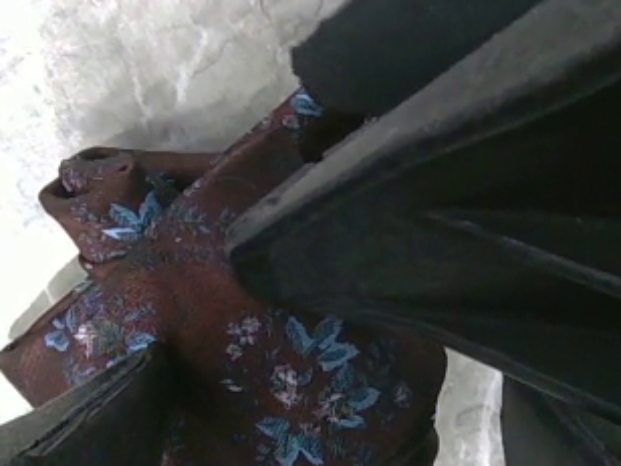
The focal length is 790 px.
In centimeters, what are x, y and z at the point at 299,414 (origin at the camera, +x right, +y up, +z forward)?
(-0.2, -3.3, 14.1)

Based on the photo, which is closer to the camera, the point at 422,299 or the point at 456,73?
the point at 456,73

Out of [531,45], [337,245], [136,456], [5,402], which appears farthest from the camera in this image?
[5,402]

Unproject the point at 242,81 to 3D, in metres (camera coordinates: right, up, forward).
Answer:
(-0.013, 0.031, 0.164)

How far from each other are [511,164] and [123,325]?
0.291 ft

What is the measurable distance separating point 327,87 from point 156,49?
0.039 m

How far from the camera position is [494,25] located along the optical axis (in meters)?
0.126

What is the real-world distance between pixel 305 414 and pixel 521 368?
0.169ft

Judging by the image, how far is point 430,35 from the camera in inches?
5.14

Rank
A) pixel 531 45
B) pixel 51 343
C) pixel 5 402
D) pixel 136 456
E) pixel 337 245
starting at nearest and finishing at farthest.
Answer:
pixel 531 45 < pixel 337 245 < pixel 136 456 < pixel 51 343 < pixel 5 402

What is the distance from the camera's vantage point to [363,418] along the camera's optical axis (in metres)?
0.141

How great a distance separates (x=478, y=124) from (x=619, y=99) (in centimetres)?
1.3

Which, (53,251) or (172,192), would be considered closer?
(172,192)

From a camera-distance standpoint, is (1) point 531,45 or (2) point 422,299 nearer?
(1) point 531,45

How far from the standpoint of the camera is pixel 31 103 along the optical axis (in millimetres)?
161

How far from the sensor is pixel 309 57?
140 millimetres

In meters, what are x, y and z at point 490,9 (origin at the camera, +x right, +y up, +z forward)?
(0.029, 0.035, 0.124)

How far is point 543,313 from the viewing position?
0.099 metres

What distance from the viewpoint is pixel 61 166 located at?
15.2 cm

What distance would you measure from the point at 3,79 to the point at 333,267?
9.0 cm

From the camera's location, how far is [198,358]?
0.470 feet

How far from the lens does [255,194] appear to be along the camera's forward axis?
14.0cm
